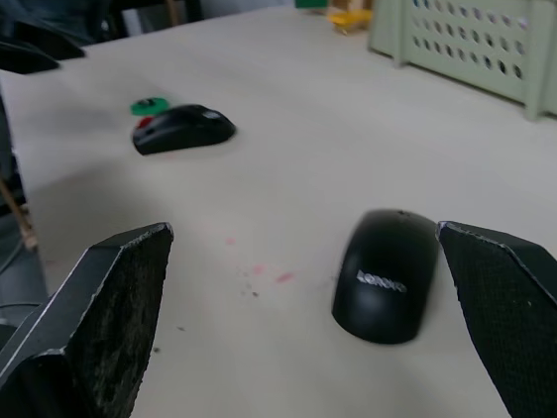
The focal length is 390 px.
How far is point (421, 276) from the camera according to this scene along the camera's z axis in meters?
0.21

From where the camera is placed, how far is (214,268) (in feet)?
0.86

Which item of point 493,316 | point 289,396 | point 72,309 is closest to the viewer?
point 72,309

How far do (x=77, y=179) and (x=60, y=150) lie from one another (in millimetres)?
81

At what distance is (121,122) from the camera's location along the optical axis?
46.9 cm

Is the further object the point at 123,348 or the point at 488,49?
the point at 488,49

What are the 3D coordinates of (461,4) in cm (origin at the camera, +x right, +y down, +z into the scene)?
(21.3, -23.9, 45.0)

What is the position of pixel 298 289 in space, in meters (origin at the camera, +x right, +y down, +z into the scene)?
(0.012, 0.051, 0.244)

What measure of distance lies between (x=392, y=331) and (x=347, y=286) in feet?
0.11

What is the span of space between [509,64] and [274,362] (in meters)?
0.41

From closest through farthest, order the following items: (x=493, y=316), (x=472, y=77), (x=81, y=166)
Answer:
(x=493, y=316), (x=81, y=166), (x=472, y=77)

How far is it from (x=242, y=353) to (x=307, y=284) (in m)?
0.06

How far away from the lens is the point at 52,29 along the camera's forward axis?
15.19 inches

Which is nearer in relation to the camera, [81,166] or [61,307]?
[61,307]

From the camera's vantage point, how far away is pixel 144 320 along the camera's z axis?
0.08 meters

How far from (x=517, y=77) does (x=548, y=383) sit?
0.45 m

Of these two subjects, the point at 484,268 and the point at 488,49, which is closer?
the point at 484,268

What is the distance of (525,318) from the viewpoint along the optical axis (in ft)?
0.23

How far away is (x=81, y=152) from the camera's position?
41.6 cm

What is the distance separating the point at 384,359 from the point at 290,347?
4.9 centimetres

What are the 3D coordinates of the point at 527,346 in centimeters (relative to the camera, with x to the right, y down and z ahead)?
(4.5, 2.5, 7.0)

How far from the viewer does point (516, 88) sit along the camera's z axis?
42.6 centimetres

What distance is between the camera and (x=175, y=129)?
387 millimetres
